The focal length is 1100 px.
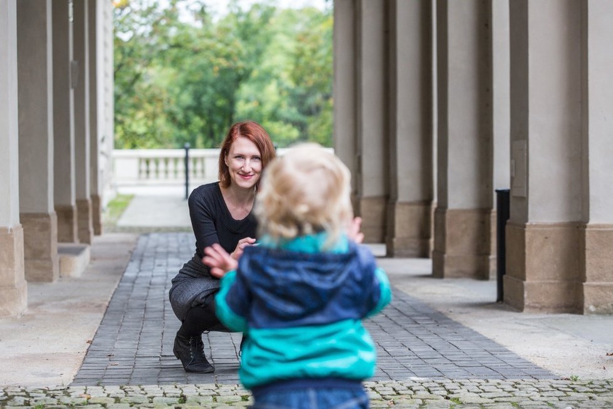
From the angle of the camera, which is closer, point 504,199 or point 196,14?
point 504,199

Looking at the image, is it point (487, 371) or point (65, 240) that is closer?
point (487, 371)

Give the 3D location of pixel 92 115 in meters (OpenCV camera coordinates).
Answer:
(-3.98, -1.66, 20.47)

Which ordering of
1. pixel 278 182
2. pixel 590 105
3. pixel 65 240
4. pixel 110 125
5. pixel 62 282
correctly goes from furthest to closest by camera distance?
pixel 110 125, pixel 65 240, pixel 62 282, pixel 590 105, pixel 278 182

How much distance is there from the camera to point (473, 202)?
42.4 ft

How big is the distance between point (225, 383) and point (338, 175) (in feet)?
11.5

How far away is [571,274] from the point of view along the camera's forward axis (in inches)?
377

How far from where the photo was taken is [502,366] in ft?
22.9

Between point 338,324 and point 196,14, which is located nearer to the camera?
point 338,324

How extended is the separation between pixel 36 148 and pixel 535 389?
788 cm

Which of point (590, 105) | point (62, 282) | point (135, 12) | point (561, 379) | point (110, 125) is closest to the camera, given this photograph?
point (561, 379)

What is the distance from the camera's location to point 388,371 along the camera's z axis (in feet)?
22.2

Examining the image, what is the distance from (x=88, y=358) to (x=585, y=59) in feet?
16.2

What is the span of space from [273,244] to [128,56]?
132ft

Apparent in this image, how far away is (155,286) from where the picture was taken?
11844 mm

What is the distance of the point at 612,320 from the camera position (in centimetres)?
905

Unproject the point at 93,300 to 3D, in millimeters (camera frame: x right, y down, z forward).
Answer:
(-2042, 921, 10539)

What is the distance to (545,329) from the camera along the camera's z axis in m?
8.63

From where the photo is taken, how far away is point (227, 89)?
60094 millimetres

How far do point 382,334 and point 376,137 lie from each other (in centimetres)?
1025

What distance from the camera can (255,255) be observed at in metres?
3.28

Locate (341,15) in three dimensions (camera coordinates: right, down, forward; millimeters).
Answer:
(702, -3745, 21828)

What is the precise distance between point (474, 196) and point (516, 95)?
10.2 feet
